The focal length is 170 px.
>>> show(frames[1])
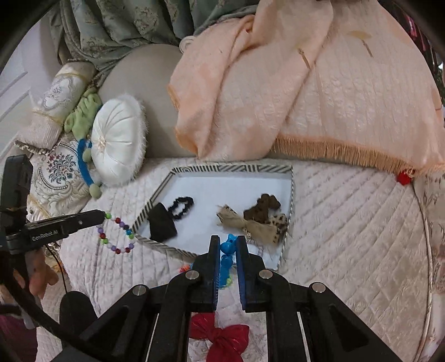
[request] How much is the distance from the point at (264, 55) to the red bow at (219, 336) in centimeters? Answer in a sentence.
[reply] A straight line from the point at (264, 55) to the red bow at (219, 336) would be 55.4 centimetres long.
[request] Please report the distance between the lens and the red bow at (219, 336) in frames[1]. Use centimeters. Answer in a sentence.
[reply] Seen from the camera, the red bow at (219, 336) in frames[1] lies at a depth of 17.2 centimetres.
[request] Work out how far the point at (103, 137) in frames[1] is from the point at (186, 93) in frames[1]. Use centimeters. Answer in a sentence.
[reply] Measured in 3D, the distance from the point at (103, 137) in frames[1] to the point at (186, 93) in frames[1] is 40.7 centimetres.
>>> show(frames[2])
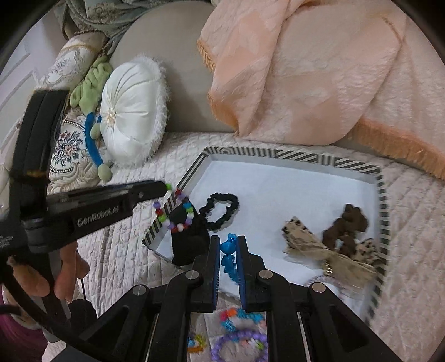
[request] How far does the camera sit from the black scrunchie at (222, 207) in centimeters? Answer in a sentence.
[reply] The camera's distance to the black scrunchie at (222, 207) comes out to 27.6 centimetres.
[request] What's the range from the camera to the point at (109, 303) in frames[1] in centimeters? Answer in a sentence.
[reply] The point at (109, 303) in frames[1] sits 25.5 centimetres from the camera.
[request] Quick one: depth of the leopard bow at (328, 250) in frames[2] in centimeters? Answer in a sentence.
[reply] Along the camera's viewing axis, the leopard bow at (328, 250) in frames[2] is 15.7 centimetres out.
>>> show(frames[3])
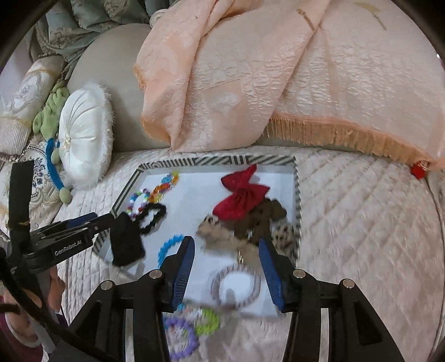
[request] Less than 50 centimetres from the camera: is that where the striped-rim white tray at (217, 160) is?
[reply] yep
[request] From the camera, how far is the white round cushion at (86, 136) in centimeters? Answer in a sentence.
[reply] The estimated depth of the white round cushion at (86, 136) from the camera is 36.3 centimetres.
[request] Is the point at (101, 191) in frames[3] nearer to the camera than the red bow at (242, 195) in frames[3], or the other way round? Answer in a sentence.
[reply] Out of the red bow at (242, 195) in frames[3] and the point at (101, 191) in frames[3], closest to the camera is the red bow at (242, 195) in frames[3].
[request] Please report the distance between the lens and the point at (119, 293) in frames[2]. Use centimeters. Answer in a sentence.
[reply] The depth at the point at (119, 293) in frames[2] is 23.3 centimetres.
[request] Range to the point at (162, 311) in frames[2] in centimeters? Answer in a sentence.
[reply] In camera coordinates, the point at (162, 311) in frames[2] has a depth of 4.9 centimetres.
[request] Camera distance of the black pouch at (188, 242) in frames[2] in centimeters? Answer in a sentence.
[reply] Looking through the camera, the black pouch at (188, 242) in frames[2] is about 22.2 centimetres away.
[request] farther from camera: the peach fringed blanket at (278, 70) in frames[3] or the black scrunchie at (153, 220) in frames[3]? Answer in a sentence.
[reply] From the camera's viewpoint, the farther of the peach fringed blanket at (278, 70) in frames[3] and the black scrunchie at (153, 220) in frames[3] is the black scrunchie.
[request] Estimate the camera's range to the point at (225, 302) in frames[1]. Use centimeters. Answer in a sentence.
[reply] The point at (225, 302) in frames[1] appears at a camera distance of 22.7 centimetres.
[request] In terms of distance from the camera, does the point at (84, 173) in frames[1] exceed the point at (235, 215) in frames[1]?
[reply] yep
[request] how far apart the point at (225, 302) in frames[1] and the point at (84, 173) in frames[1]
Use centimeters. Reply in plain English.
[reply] Straight-line distance, the point at (225, 302) in frames[1] to the point at (84, 173) in frames[1]: 82.1 centimetres.
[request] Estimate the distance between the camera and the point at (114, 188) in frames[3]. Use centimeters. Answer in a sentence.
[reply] By my estimate, the point at (114, 188) in frames[3] is 40.9 centimetres from the camera.
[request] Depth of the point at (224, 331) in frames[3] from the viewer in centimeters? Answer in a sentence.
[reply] The camera is separated from the point at (224, 331) in frames[3] by 15.5 centimetres.
